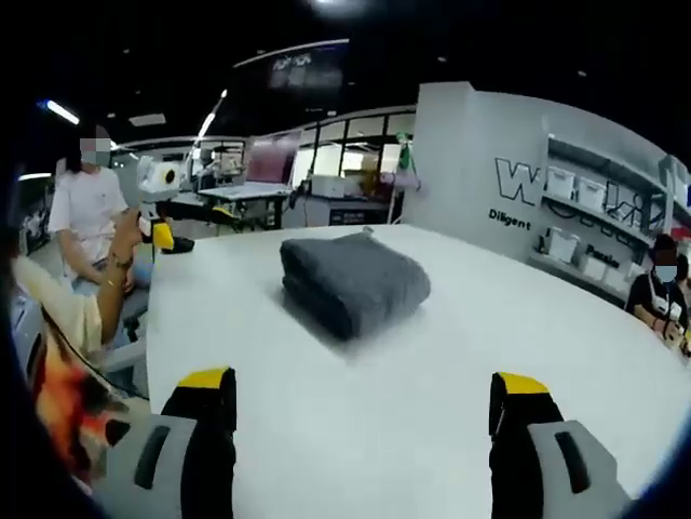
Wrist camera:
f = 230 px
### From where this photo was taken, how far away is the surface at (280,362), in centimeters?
22.3 cm

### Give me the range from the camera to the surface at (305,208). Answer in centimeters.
255.3 cm

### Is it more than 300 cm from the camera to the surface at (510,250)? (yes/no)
no

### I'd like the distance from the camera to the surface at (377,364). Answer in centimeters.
24.2 cm

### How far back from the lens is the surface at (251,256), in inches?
18.0 in

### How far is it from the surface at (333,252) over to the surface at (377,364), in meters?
0.165 m

